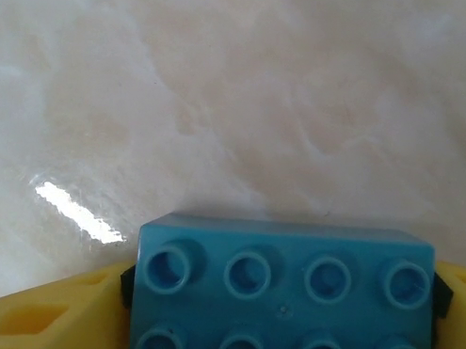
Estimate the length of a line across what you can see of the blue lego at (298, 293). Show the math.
Actual span ≈ 6.2 cm
Edges: (135, 286), (431, 300)
Span in the image = √((431 - 135)² + (300 - 286)²) = 296 px
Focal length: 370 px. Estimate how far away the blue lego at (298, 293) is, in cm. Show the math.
Depth = focal length × actual span / span in the image = 370 × 6.2 / 296 = 7.8 cm
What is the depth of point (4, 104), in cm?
9.8
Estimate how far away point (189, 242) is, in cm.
7.7
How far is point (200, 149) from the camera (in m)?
0.098
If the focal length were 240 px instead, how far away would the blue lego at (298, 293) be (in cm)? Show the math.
Depth = focal length × actual span / span in the image = 240 × 6.2 / 296 = 5.0 cm
